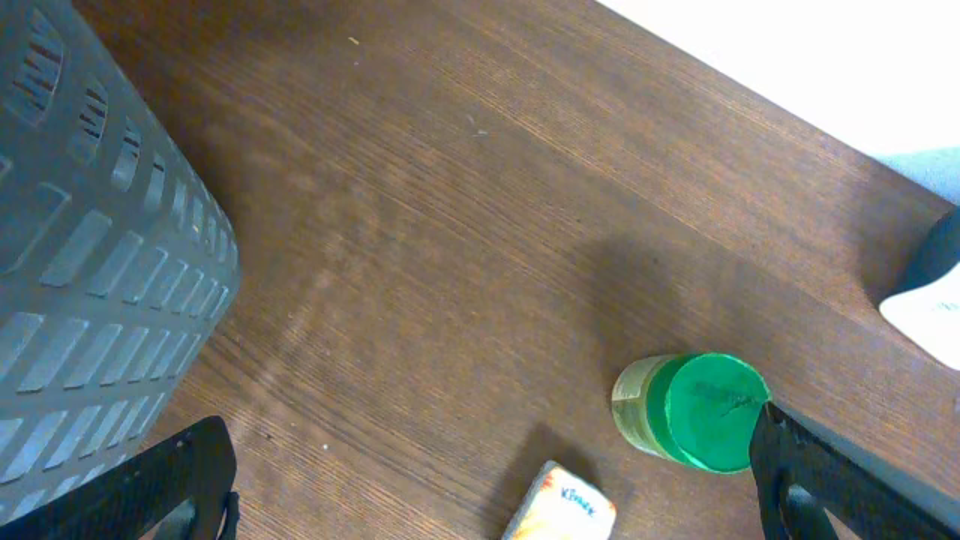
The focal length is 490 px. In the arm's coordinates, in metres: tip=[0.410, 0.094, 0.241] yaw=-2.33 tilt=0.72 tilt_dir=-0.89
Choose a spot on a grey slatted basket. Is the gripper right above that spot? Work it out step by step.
Grey slatted basket: at (122, 270)
Spot straight below the gripper: (437, 410)
Gap right in the picture ≈ -0.128 m
Gap up in the picture ≈ 0.054 m
Picture right, in the arm's axes = (cos(yaw), sin(yaw)) = (cos(-2.33), sin(-2.33)) = (-0.688, -0.725)
Picture up, in the arm's axes = (-sin(yaw), cos(yaw)) = (0.725, -0.688)
Move = gap right × picture right + gap up × picture up = -0.128 × (-0.688, -0.725) + 0.054 × (0.725, -0.688) = (0.127, 0.056) m
Target = tip + move = (0.410, 0.094) + (0.127, 0.056) = (0.537, 0.150) m
Length of the move = √(0.127² + 0.056²) = 0.139 m
Lined up (within 0.02 m)? 0.139 ≥ 0.02, so no
